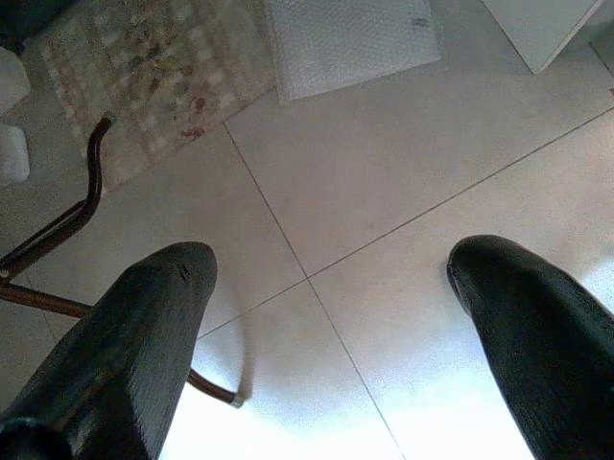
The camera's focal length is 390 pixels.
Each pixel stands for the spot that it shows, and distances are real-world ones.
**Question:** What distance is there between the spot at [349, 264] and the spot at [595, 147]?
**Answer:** approximately 38.9 cm

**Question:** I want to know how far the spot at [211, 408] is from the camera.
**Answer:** approximately 67.6 cm

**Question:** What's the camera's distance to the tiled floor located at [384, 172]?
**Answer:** approximately 61.7 cm

